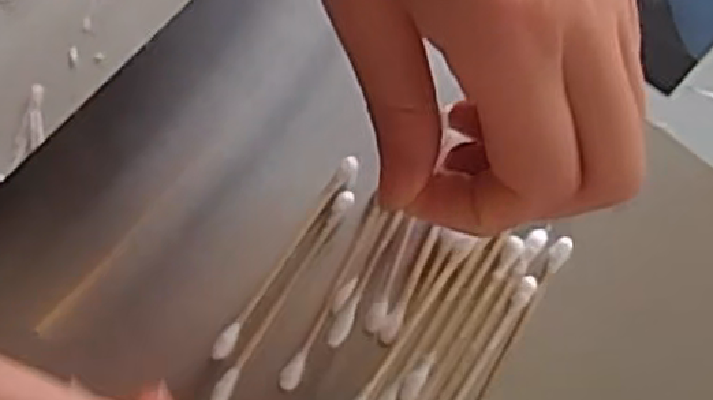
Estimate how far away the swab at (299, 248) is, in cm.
27.4
